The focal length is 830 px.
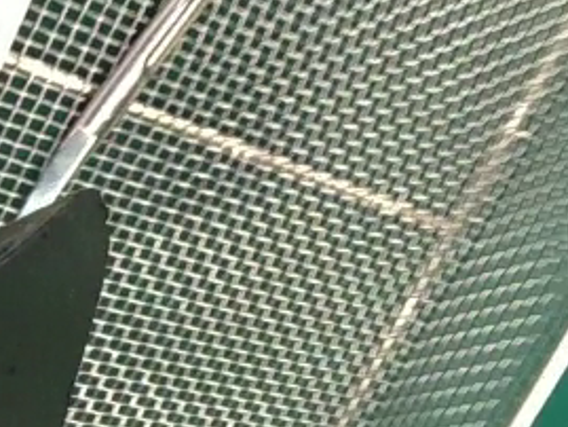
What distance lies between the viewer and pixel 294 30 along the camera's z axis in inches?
10.91

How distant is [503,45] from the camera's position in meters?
0.309

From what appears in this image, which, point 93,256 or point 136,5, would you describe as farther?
point 136,5

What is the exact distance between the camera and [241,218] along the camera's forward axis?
303 mm

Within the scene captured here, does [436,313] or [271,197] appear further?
[436,313]

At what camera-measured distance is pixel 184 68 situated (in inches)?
10.54

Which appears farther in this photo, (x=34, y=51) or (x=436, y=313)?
(x=436, y=313)

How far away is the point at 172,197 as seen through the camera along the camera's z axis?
0.291 meters

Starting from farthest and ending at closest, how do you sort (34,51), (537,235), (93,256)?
(537,235) → (34,51) → (93,256)

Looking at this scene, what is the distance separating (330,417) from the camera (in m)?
0.366

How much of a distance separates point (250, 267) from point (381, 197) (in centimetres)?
5.6

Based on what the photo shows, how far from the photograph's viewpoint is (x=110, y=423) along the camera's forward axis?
1.059 ft

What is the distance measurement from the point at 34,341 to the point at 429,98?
21.6 centimetres

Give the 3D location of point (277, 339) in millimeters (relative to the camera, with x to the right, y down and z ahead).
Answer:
(-2, 48, 334)

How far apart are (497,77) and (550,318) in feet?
0.307

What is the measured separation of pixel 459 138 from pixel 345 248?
62 millimetres

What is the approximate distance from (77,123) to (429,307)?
17.0cm

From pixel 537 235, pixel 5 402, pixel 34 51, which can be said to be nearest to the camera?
pixel 5 402

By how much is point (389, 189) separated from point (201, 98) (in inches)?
3.44

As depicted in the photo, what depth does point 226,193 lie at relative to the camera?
0.296 metres

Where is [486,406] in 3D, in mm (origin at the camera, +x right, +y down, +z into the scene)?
(78, 73, 321)

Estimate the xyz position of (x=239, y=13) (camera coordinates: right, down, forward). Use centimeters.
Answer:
(-1.4, -6.4, 26.5)

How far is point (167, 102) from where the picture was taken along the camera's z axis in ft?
0.888
